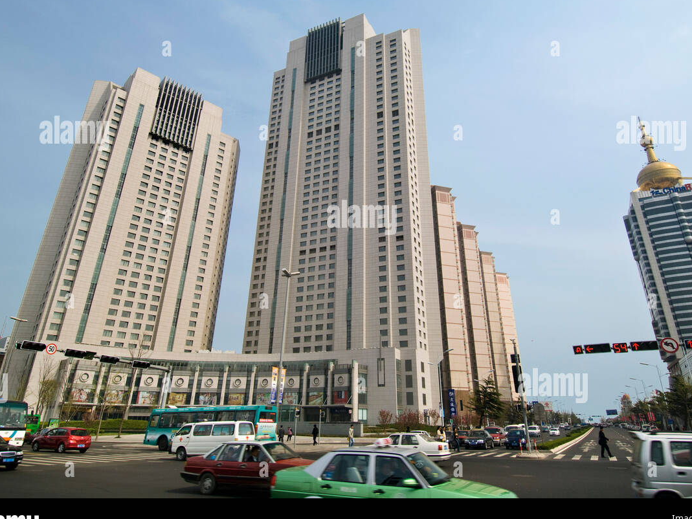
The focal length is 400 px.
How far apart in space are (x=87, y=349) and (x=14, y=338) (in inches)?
728

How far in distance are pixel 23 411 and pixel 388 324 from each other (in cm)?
5845

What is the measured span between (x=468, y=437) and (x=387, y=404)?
3367 centimetres

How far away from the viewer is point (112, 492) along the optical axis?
451 inches

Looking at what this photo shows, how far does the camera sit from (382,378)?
7005 centimetres

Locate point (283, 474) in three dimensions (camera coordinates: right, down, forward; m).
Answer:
(-1.16, 4.06, 7.65)

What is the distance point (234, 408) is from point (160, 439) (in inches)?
283

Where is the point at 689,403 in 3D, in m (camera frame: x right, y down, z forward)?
(46.30, 19.49, 52.14)

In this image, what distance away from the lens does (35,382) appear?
7107 cm

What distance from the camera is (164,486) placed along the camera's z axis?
507 inches

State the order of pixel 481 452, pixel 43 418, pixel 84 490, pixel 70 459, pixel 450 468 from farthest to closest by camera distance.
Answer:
pixel 43 418
pixel 481 452
pixel 70 459
pixel 450 468
pixel 84 490

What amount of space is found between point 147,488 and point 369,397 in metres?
61.0

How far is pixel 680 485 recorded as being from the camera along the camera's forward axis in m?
7.77

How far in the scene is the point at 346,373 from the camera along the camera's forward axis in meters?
71.2

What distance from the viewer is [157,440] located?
32003 millimetres

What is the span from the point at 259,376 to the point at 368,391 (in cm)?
2086

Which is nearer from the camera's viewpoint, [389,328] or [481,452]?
[481,452]

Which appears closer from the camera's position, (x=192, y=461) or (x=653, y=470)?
(x=653, y=470)

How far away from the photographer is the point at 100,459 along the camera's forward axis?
22.4 m

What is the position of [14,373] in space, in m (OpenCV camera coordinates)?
(-59.66, 20.70, 74.97)

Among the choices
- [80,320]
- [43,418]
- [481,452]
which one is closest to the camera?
[481,452]

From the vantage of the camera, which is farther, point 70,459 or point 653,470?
point 70,459

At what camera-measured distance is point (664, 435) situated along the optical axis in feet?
27.8
